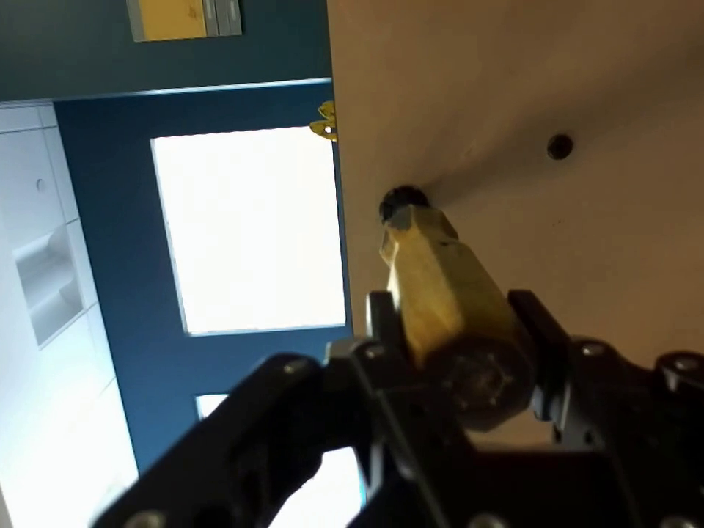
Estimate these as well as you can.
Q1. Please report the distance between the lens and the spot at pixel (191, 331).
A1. Roughly 3903 millimeters from the viewpoint.

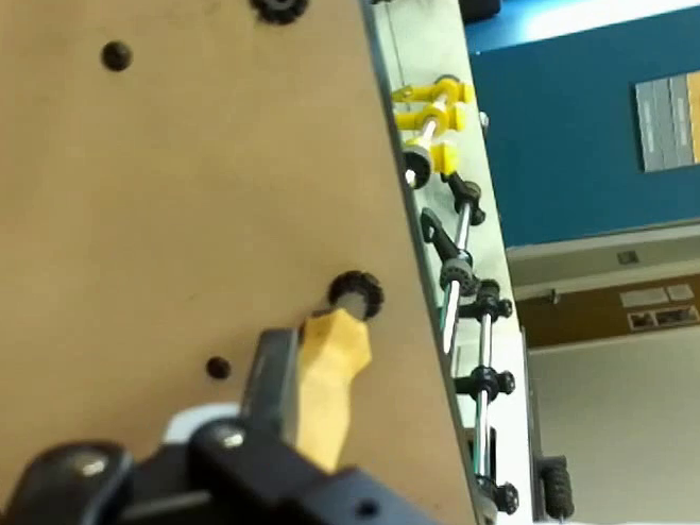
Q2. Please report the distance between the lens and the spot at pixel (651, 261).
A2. Roughly 4886 millimeters from the viewpoint.

